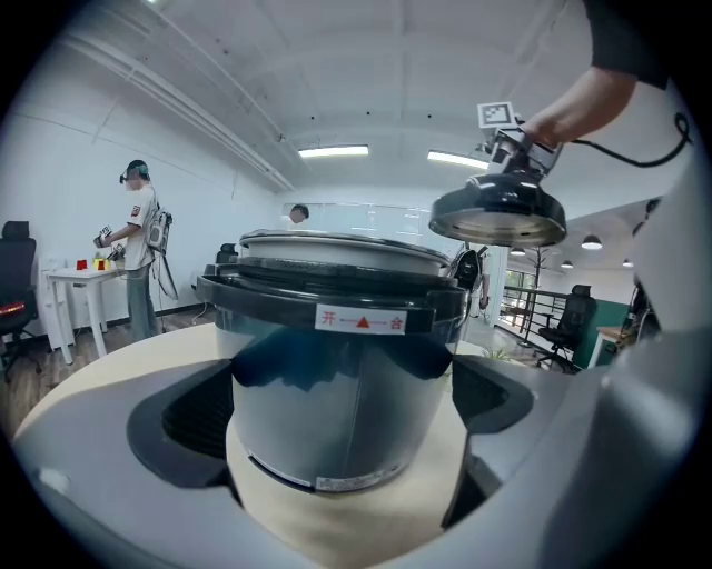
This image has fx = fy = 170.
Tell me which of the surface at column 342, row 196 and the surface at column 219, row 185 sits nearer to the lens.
the surface at column 219, row 185
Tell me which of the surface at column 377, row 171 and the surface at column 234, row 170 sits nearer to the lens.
the surface at column 234, row 170
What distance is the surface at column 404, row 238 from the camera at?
3.59 m
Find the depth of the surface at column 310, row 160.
3.70 m
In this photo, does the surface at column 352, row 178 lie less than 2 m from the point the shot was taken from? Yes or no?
no
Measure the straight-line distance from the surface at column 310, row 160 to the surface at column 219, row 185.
2.38 m
